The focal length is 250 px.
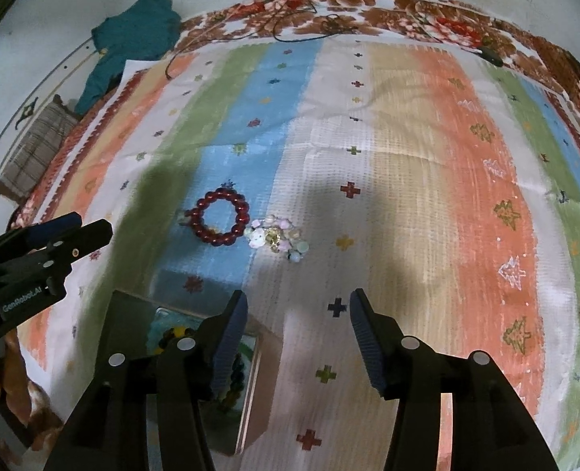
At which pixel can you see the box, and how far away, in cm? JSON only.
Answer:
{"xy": [255, 397], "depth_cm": 13.2}

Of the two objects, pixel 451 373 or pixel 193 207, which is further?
pixel 193 207

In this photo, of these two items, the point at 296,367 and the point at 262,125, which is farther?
the point at 262,125

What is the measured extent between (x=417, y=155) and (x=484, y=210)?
100mm

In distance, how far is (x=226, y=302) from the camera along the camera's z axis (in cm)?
22.3

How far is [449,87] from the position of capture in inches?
12.01

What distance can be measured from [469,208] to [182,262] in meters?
0.314

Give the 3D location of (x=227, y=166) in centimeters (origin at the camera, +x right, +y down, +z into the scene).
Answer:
(-7.8, -8.7, 29.7)

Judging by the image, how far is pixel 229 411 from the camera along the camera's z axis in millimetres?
170

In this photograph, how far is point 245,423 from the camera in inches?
4.70

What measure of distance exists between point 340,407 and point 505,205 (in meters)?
0.275

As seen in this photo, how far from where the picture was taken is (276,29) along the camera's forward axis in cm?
50.6

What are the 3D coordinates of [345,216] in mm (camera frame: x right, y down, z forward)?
(53, -18, 233)

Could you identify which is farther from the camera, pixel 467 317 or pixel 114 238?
pixel 114 238

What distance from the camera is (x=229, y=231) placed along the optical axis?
25.5 cm

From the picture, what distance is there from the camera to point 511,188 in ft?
0.695

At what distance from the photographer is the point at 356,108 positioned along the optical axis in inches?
11.91

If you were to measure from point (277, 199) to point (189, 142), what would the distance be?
0.622ft
